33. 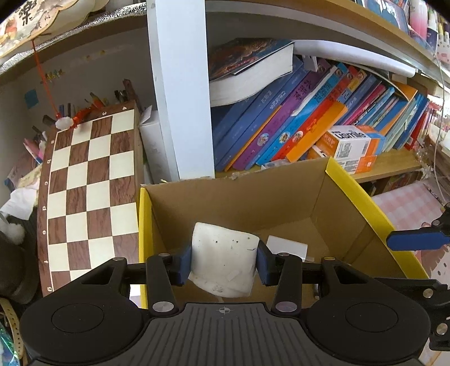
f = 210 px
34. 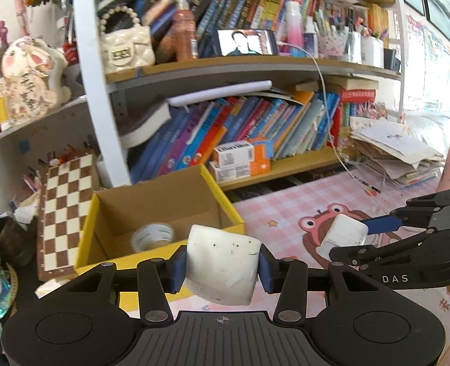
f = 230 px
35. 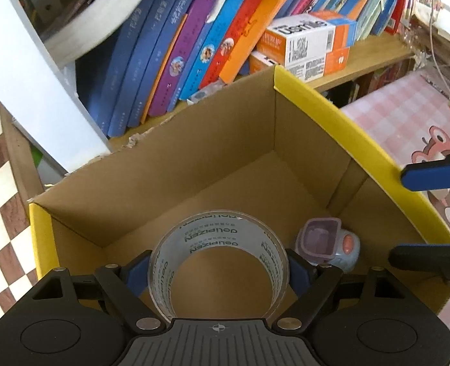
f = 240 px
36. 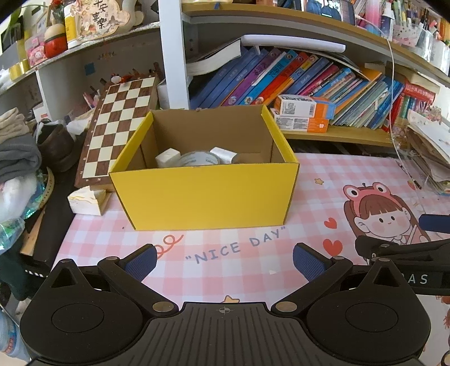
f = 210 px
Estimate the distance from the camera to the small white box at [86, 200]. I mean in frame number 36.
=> About 0.320 m.
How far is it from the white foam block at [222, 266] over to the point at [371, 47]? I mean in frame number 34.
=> About 0.712 m.
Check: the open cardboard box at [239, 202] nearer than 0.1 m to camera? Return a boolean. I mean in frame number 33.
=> False
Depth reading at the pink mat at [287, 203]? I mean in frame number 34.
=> About 0.515 m.
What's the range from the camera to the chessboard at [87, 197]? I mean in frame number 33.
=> About 0.195 m.
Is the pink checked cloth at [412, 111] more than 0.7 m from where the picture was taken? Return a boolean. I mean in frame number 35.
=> False
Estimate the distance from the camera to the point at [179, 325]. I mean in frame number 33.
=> About 0.052 m.
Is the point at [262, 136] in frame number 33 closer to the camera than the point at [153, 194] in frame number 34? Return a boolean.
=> True
